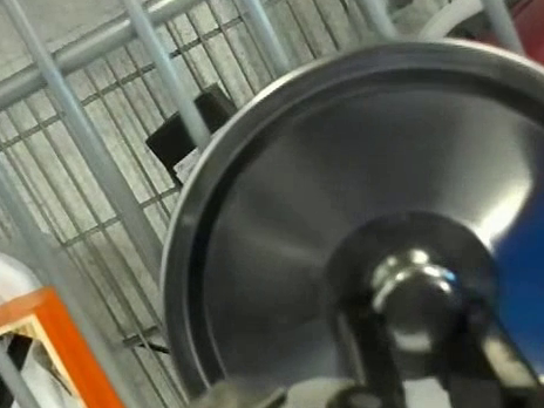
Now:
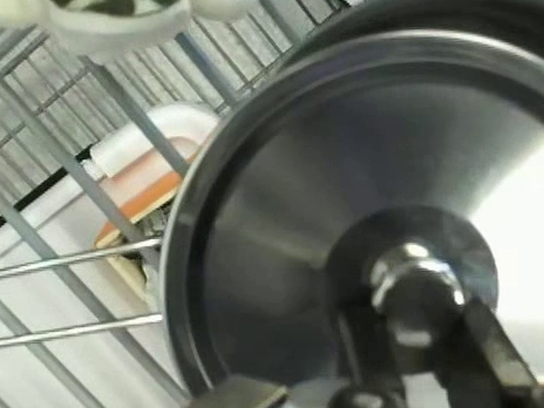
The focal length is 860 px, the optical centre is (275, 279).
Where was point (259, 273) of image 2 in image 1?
moved
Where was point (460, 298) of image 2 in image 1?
moved
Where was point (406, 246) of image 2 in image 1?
moved
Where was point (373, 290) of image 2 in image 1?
moved
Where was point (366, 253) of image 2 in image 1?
moved
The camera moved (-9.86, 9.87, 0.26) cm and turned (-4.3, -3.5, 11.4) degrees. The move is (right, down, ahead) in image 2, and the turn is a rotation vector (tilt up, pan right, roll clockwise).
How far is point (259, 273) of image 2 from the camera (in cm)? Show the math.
In image 1: it moved, so can't triangulate
Depth by eye: about 18.8 cm
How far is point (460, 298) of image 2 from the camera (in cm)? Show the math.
In image 1: it moved, so can't triangulate
Depth by eye: about 16.9 cm
